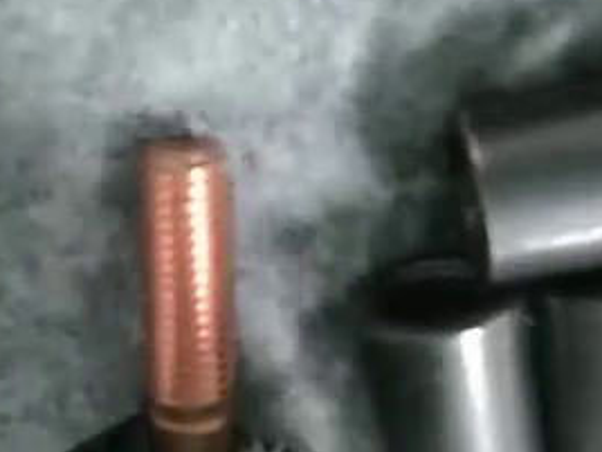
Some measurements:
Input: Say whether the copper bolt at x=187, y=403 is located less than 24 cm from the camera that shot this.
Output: Yes.
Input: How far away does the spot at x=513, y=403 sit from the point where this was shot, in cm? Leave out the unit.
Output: 9.8
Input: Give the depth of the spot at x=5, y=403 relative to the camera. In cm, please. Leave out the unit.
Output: 10.9
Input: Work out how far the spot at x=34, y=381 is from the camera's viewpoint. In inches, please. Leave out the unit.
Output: 4.2
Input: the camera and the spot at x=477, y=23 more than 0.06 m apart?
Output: Yes.
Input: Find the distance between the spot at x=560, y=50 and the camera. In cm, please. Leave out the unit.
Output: 9.4
